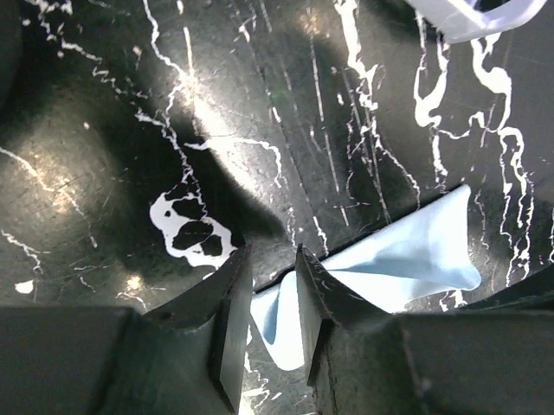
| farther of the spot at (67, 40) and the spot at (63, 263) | The spot at (63, 263) |
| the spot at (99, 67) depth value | 11 centimeters |
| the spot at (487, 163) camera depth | 20 centimeters |
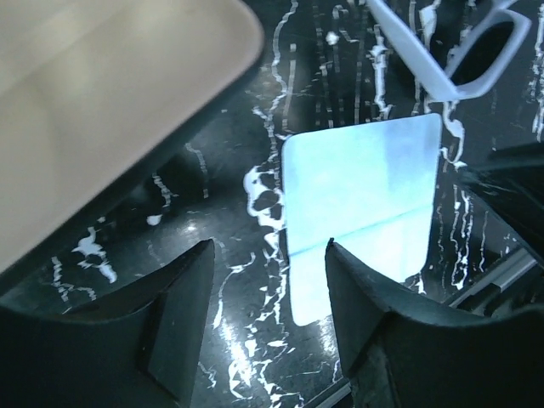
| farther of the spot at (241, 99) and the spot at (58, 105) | The spot at (241, 99) |
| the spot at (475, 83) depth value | 20 centimeters |
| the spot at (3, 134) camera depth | 12 centimeters |
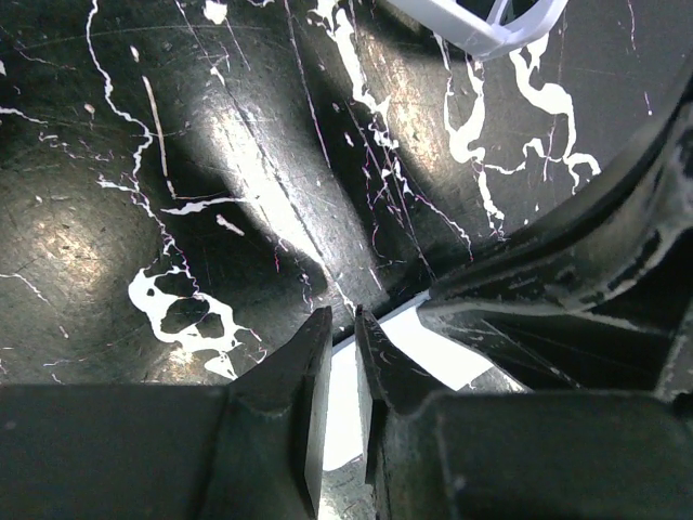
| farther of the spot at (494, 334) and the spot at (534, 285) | The spot at (494, 334) |
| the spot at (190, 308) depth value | 15 centimeters |
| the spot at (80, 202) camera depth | 13 centimeters |
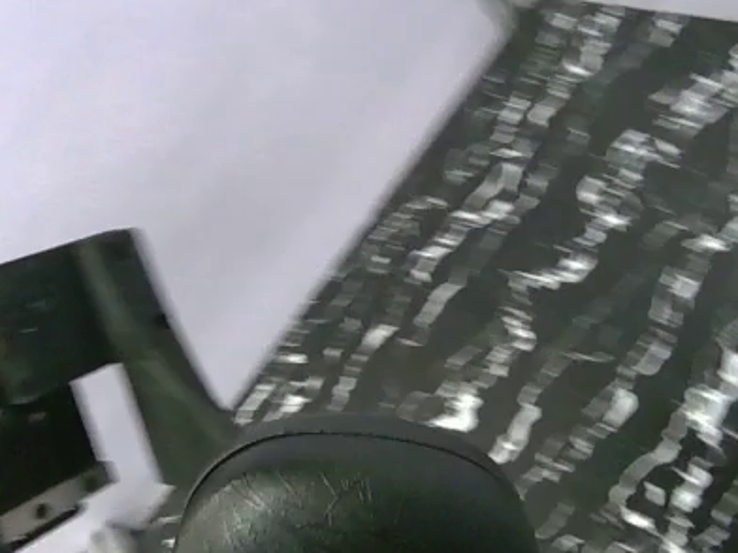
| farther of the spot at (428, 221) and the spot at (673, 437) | The spot at (428, 221) |
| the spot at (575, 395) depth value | 51 centimeters |
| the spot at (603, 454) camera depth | 49 centimeters |
